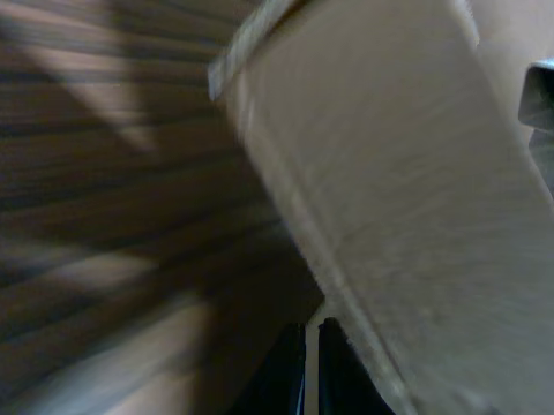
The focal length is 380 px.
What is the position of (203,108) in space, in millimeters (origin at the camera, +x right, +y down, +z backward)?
(-20, -27, -104)

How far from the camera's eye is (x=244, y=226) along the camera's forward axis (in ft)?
0.428

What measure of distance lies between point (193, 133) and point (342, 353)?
0.219 ft

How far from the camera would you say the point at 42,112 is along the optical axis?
6.8 cm

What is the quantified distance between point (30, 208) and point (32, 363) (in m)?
0.029

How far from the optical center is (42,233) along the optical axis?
71mm

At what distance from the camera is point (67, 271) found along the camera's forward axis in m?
0.076

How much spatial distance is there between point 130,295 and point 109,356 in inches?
0.55

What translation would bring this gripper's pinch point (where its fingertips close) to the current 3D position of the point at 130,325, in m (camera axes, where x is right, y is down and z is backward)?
(-0.042, -0.006, 0.002)

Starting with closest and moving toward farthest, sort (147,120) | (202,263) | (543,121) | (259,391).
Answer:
(259,391) < (147,120) < (202,263) < (543,121)

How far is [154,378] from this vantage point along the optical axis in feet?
0.335

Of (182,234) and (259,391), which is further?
(182,234)

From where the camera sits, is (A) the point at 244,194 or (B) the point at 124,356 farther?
(A) the point at 244,194

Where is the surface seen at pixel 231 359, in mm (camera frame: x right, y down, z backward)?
(-16, 54, -135)

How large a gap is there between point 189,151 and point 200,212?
0.018 meters

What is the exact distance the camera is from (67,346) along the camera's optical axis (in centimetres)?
7.9

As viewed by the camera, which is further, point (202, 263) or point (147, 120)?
point (202, 263)

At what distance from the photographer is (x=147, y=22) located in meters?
0.084

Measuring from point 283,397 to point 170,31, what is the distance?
82 mm

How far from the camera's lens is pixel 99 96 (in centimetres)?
7.7

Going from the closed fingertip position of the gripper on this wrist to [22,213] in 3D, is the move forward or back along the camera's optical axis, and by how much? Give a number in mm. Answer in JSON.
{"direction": "back", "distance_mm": 27}

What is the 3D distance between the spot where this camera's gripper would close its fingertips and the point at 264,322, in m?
0.063

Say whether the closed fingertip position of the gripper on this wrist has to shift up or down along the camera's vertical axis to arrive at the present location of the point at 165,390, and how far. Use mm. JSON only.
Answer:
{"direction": "down", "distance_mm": 17}

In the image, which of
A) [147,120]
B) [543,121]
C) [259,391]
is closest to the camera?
[259,391]

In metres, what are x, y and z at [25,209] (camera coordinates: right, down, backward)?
(-0.043, 0.000, -0.068)

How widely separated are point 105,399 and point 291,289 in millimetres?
96

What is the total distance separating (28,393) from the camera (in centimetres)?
7.3
